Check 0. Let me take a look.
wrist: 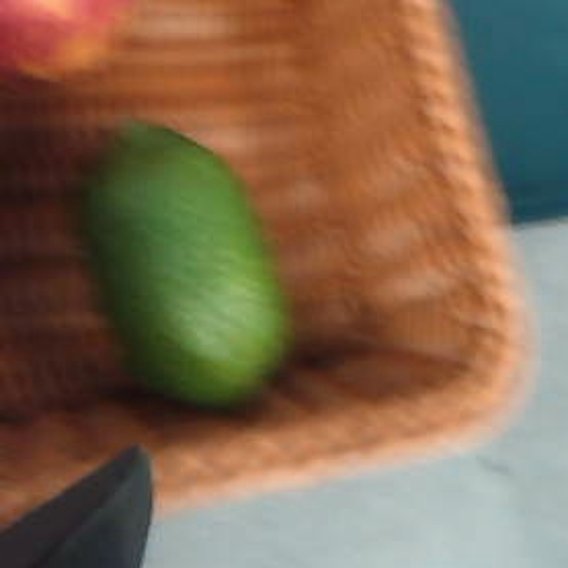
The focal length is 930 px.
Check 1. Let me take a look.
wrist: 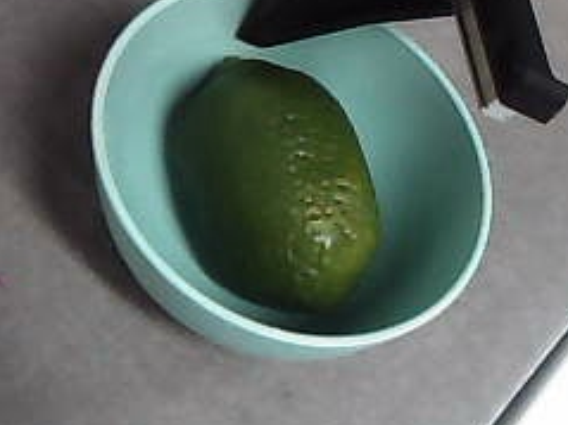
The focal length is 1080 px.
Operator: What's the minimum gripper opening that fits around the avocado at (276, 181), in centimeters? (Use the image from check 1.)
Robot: My estimate is 6.3 centimeters.
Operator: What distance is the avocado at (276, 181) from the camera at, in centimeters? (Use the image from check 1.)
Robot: 31.9 centimeters, roughly.
